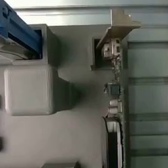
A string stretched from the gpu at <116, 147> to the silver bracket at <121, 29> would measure 4 inches.
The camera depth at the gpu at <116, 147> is 8 inches.
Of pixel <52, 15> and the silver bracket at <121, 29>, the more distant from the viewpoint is pixel <52, 15>.
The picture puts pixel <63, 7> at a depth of 12 inches.
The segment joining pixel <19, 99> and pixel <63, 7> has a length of 7 inches.
